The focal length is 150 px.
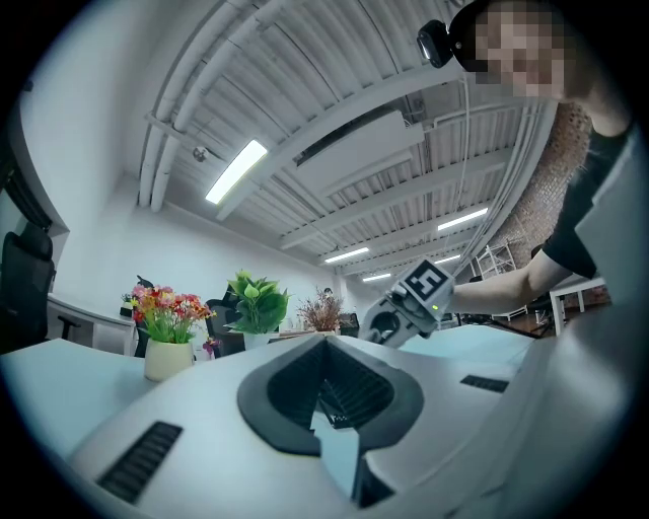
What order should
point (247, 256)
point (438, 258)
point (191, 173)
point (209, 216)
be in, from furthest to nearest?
1. point (438, 258)
2. point (247, 256)
3. point (209, 216)
4. point (191, 173)

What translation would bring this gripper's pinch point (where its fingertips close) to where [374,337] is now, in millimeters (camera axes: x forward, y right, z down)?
(119, 75, 76)

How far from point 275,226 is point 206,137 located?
8.829 ft

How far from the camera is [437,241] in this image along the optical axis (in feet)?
16.61

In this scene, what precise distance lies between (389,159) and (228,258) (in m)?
3.70

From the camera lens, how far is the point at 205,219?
2752 millimetres

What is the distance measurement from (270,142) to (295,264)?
3.60 m

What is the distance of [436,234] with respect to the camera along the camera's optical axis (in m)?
4.86

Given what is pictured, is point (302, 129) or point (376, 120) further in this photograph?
point (302, 129)

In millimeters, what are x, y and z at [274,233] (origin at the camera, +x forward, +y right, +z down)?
(4383, -1479, -738)

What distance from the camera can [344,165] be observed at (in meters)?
2.08

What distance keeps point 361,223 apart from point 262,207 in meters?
2.70

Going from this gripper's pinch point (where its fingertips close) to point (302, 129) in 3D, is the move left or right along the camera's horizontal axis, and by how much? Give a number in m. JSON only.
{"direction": "left", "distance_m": 0.304}

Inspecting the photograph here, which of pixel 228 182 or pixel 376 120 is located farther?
pixel 228 182

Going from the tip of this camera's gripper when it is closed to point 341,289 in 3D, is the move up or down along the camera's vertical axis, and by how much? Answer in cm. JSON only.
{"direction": "down", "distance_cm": 116.0}

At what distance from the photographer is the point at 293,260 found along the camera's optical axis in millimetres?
4862

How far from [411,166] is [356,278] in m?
4.78

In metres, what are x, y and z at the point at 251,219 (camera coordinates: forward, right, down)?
(3.673, -1.862, -1.010)

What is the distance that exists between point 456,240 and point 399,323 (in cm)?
697.4

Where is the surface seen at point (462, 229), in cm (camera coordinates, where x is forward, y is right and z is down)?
(468.9, 537.6, -112.4)

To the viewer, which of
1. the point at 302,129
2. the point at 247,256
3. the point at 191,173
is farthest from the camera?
the point at 247,256

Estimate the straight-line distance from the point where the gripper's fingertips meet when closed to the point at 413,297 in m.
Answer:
0.18

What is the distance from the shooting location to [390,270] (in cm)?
609.0

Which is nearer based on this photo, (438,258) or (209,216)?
(209,216)

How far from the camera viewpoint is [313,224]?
4.05 meters

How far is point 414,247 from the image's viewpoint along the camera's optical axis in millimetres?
5458

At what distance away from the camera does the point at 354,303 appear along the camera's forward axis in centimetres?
605.8
